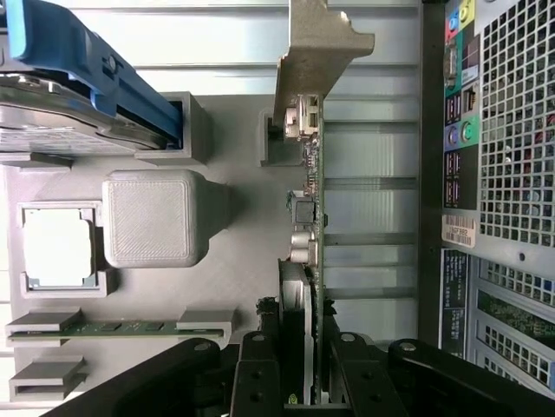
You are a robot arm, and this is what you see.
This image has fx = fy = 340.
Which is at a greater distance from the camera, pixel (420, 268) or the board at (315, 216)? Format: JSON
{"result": "pixel (420, 268)"}
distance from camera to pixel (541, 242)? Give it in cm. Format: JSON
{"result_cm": 14.6}
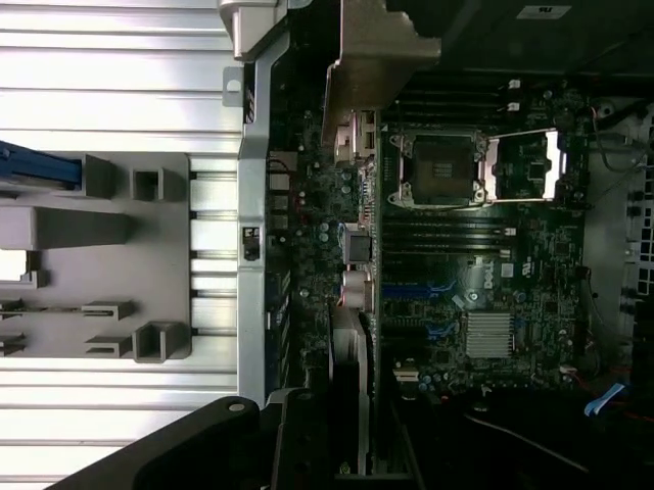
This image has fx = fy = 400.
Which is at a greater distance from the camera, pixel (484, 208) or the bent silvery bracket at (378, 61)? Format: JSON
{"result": "pixel (484, 208)"}
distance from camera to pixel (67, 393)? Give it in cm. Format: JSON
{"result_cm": 41.7}
